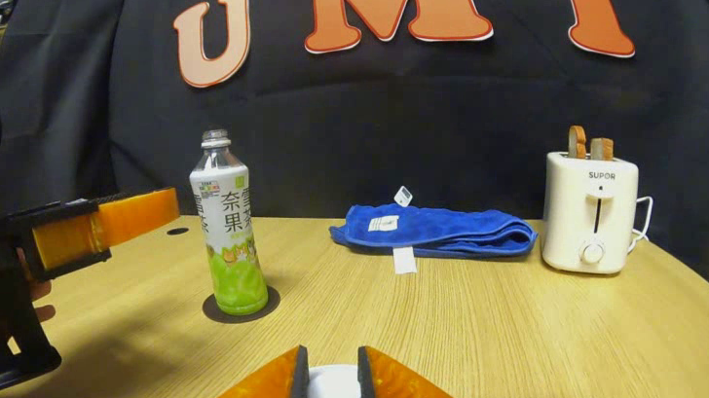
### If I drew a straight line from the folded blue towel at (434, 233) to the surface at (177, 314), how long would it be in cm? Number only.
37.8

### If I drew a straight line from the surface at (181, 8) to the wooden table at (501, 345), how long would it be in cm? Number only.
106.7

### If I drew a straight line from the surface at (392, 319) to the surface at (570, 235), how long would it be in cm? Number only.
24.6

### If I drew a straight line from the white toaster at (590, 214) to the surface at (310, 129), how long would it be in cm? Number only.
53.0

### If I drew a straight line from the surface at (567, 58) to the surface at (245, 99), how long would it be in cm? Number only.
66.8

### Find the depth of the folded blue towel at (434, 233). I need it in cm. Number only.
46.5

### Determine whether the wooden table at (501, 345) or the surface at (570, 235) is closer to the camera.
wooden table at (501, 345)

